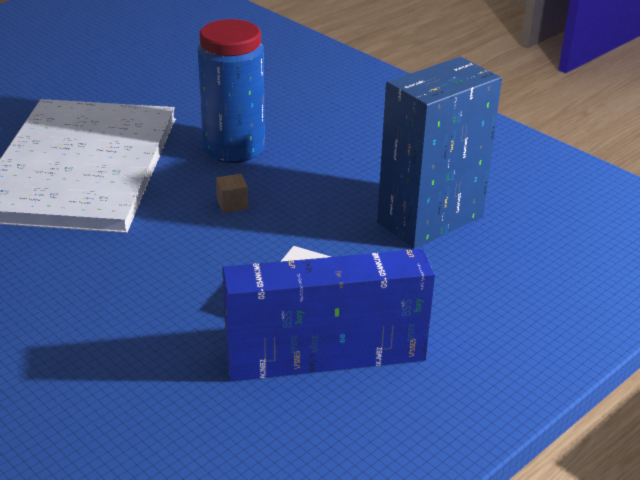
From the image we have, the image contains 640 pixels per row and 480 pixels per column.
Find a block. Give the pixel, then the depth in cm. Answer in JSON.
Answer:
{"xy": [232, 193], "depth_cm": 103.3}

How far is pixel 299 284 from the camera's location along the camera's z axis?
0.796m

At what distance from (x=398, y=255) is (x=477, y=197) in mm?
222

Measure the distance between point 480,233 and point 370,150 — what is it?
0.635ft

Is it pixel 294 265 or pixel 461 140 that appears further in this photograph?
pixel 461 140

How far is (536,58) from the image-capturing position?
355.3cm

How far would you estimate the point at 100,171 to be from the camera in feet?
3.525

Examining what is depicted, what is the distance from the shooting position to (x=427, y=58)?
3.536 metres

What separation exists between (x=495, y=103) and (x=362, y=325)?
0.278 metres

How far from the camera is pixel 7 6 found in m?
1.471

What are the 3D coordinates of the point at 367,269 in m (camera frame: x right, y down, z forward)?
(0.038, 0.024, 0.813)

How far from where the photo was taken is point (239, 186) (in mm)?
1035

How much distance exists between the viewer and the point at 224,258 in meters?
0.979

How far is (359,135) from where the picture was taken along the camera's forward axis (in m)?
1.181

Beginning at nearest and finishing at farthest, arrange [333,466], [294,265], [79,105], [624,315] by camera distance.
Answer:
[333,466] < [294,265] < [624,315] < [79,105]

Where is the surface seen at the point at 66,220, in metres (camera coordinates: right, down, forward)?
(-0.255, -0.020, 1.011)

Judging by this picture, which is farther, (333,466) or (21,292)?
(21,292)

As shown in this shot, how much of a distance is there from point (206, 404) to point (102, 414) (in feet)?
0.272
